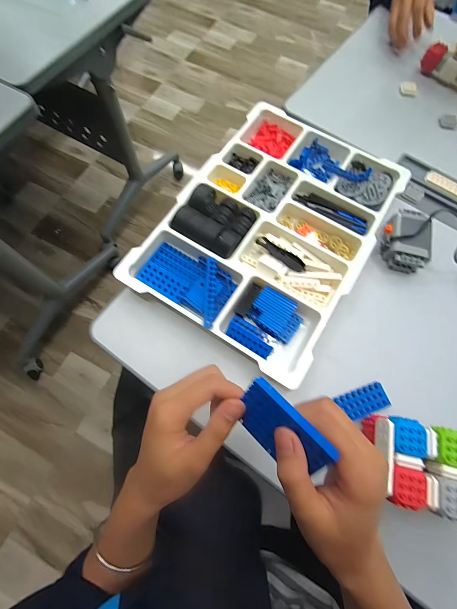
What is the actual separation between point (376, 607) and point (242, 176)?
473 millimetres

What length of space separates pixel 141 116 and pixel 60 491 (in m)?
1.520

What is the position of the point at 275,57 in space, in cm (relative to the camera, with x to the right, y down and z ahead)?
(23.9, -126.0, 145.3)

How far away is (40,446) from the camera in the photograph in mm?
918

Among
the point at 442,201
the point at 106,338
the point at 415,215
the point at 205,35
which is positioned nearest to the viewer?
the point at 106,338

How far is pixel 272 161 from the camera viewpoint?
43.1 cm

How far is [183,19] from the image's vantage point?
1558 millimetres

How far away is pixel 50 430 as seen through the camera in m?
0.927

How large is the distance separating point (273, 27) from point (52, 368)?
2.022 meters

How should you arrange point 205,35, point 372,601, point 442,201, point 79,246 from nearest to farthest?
1. point 372,601
2. point 442,201
3. point 79,246
4. point 205,35

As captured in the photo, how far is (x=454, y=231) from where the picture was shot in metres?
0.380

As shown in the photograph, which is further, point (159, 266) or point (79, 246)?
point (79, 246)

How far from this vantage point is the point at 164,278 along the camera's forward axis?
381mm

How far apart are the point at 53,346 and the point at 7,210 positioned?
574 mm

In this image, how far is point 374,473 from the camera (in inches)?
6.96

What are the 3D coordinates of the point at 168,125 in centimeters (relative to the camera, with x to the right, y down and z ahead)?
(-28.0, -82.9, 131.8)

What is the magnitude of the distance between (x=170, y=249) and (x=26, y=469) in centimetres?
97.4

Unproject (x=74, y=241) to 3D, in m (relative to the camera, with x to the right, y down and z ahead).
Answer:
(-0.618, -0.254, 1.144)

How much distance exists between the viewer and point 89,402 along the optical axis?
916 mm

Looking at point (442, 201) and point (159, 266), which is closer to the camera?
point (159, 266)

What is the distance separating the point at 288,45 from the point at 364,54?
1.283m

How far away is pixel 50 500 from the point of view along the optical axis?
2.902 ft

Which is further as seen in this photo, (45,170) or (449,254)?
(45,170)
